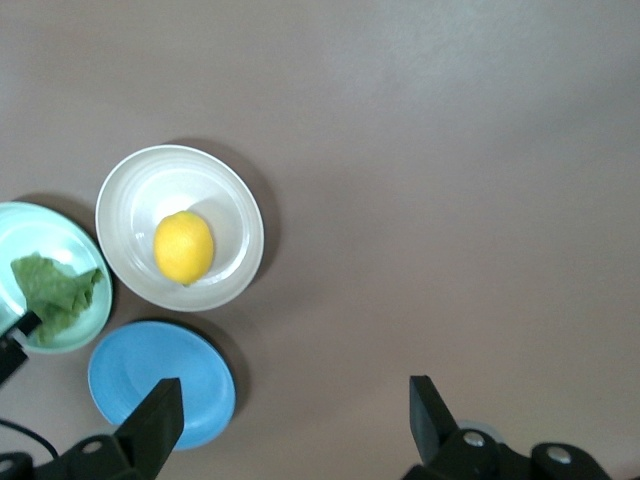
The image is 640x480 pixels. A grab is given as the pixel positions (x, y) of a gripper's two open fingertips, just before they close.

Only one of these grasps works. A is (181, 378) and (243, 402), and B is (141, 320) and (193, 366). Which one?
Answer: A

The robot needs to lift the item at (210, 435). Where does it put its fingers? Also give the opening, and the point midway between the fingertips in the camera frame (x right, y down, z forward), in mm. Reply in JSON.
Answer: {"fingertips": [[167, 312], [167, 373]], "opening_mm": 90, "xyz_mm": [-203, 134, 505]}

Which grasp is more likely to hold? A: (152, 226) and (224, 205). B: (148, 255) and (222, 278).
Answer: B

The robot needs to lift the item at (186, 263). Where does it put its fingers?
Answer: [[151, 254], [222, 235]]

